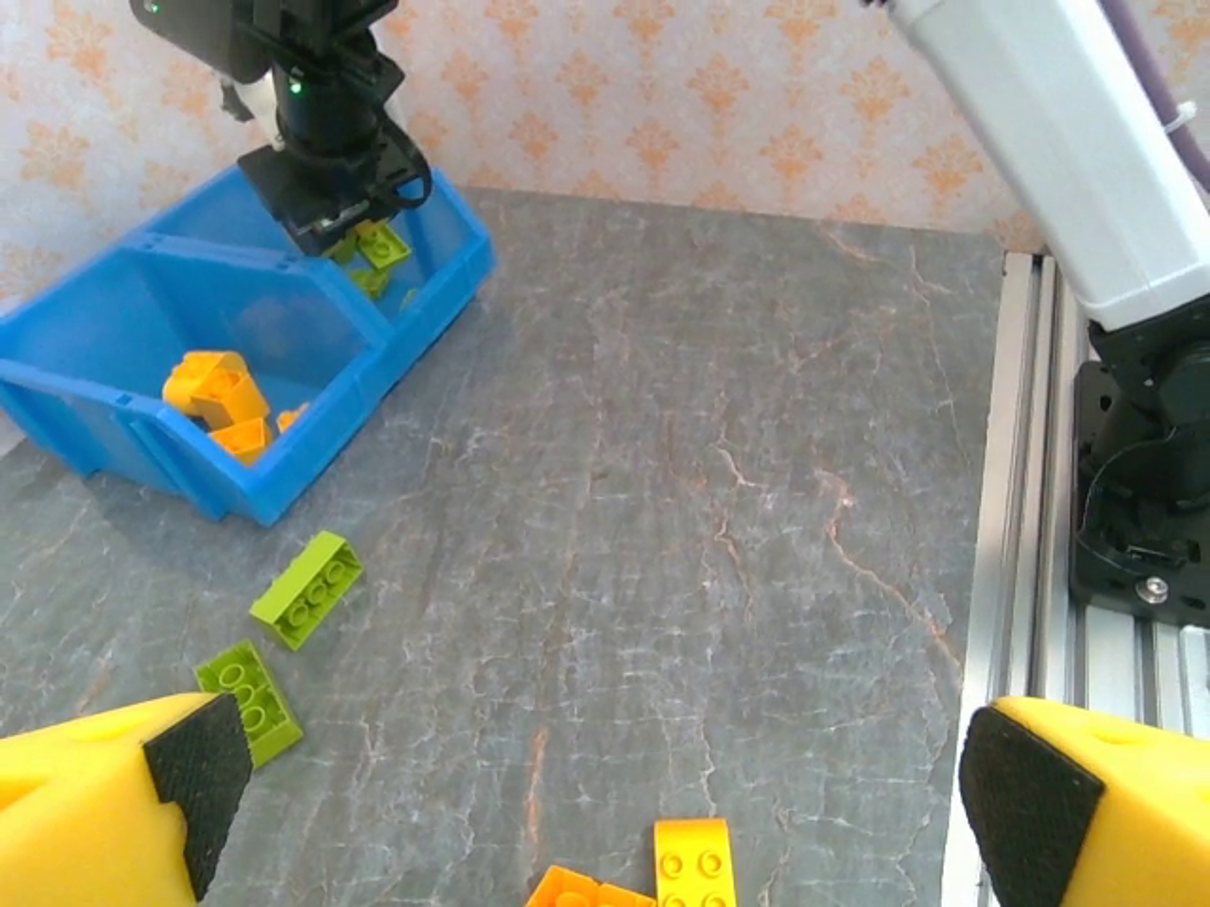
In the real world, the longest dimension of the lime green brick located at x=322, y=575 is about 0.064 meters.
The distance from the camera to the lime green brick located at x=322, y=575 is 0.440 meters.
